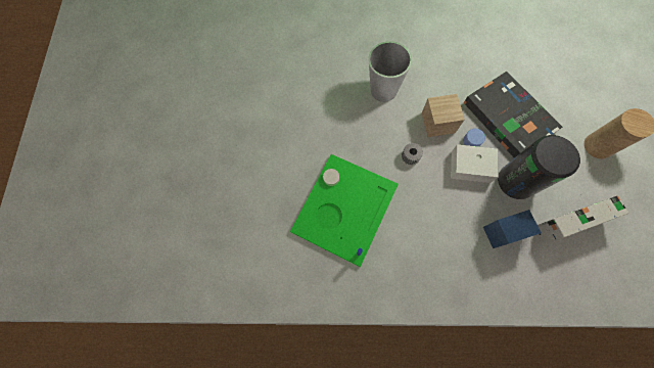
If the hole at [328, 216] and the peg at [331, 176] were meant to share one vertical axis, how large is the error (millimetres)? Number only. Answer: 68
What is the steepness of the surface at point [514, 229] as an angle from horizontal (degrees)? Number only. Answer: 0
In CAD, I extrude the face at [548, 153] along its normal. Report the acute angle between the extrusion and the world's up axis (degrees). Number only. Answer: 0
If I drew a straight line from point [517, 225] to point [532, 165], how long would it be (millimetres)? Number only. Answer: 94
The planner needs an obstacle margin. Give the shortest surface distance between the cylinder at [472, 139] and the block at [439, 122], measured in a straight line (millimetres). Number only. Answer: 16
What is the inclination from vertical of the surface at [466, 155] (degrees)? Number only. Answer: 90
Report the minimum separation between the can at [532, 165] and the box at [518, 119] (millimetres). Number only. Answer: 7
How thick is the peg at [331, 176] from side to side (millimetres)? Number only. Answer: 28
